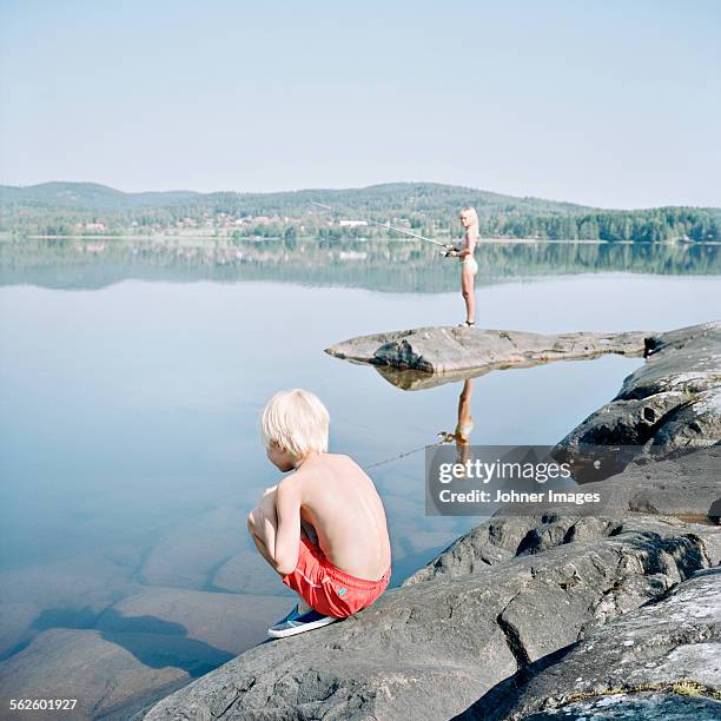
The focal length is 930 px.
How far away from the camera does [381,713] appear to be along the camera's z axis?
9.98 feet

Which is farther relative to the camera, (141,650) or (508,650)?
(141,650)

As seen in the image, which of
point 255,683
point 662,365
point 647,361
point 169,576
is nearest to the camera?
point 255,683

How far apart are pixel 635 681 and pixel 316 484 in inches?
62.4

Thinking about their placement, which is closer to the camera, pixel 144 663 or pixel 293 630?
pixel 293 630

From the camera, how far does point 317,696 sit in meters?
3.28

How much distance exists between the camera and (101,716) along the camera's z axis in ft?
14.3

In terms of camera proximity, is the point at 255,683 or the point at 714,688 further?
the point at 255,683

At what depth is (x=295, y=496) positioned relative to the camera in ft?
12.5

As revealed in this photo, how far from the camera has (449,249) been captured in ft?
55.1

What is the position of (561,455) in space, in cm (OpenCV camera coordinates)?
(175, 83, 811)

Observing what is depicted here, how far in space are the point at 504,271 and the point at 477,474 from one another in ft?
116

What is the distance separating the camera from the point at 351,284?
107 feet

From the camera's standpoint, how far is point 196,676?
4672 millimetres

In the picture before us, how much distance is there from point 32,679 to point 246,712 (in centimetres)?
183

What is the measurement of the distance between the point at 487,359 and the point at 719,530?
9952 millimetres

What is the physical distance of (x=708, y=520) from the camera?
17.0 ft

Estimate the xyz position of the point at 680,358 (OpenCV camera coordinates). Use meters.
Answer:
(3.67, -0.02, 10.70)

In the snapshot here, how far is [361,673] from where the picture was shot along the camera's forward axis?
10.8ft

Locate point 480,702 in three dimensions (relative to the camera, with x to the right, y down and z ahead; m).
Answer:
(0.41, 1.17, 3.18)

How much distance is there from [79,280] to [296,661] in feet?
100

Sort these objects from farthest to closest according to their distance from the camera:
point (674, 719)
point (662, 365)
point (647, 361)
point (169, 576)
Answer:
1. point (647, 361)
2. point (662, 365)
3. point (169, 576)
4. point (674, 719)

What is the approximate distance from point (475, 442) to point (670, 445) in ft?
8.69
